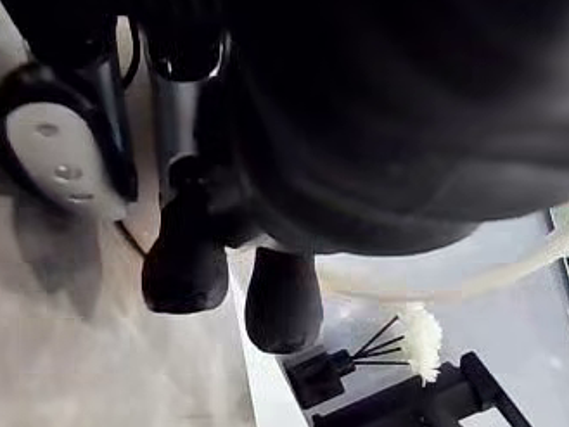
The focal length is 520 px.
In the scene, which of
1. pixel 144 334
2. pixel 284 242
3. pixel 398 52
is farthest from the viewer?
pixel 144 334

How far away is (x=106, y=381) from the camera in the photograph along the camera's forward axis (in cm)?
9.7

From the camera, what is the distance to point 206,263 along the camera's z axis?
4.05 inches

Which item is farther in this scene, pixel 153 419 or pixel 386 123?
pixel 153 419

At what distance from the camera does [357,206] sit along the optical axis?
6.9 cm

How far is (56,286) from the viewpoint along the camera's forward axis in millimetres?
94

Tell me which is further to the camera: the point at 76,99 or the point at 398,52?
the point at 76,99

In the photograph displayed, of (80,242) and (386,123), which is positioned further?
(80,242)

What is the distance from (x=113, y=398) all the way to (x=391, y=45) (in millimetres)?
81

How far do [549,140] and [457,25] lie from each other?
0.67 inches

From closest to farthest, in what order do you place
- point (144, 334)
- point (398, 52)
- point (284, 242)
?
1. point (398, 52)
2. point (284, 242)
3. point (144, 334)

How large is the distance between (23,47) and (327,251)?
8.9 cm

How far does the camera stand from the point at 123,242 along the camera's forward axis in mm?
151

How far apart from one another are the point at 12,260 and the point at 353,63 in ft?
0.212

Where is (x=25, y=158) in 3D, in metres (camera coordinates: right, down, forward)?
(-0.054, -0.011, 0.108)

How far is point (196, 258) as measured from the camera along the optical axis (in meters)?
0.102

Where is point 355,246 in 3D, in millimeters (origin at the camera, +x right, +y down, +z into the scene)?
(11, 5, 78)

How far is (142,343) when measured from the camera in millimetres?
121

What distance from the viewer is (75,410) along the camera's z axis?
85mm

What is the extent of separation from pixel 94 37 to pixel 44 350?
52 millimetres

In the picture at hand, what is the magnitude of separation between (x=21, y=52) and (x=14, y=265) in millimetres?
59

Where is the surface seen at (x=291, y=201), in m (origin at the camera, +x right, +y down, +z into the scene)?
(0.001, -0.001, 0.071)

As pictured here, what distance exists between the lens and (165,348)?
13.1cm
